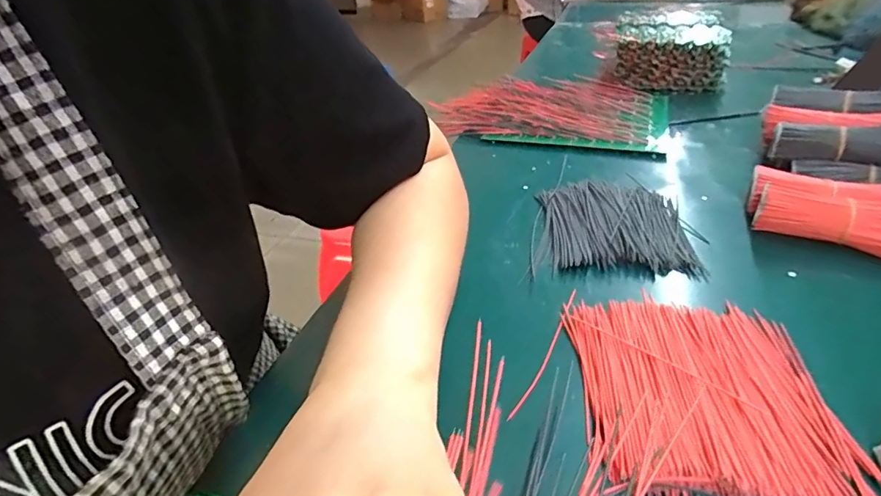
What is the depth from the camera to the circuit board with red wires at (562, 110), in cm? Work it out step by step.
Opposite edges: (429, 104), (667, 124)
Real size parallel to the image plane ≈ 31.6 cm
Size in the image = √((667 - 429)² + (124 - 104)²) = 239 px
Focal length ≈ 480 px
Depth = focal length × real size / size in the image = 480 × 31.6 / 239 = 63.5 cm
